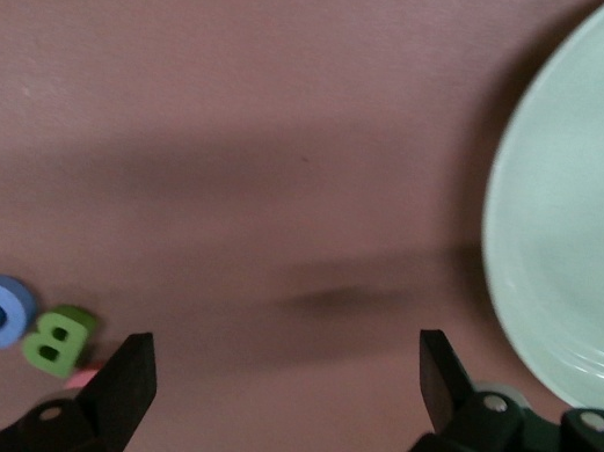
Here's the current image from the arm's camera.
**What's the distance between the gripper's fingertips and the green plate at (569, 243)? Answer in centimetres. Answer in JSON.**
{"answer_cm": 12.8}

